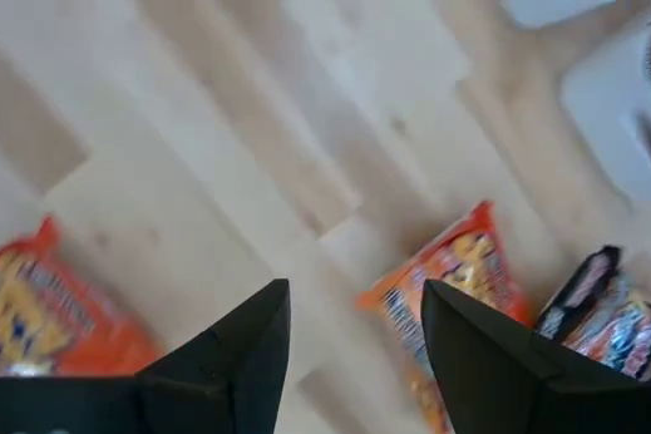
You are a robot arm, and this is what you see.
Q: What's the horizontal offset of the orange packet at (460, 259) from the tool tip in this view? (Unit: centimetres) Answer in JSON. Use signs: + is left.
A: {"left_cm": -8.6}
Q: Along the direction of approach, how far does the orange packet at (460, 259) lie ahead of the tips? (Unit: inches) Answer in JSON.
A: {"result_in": 6.5}
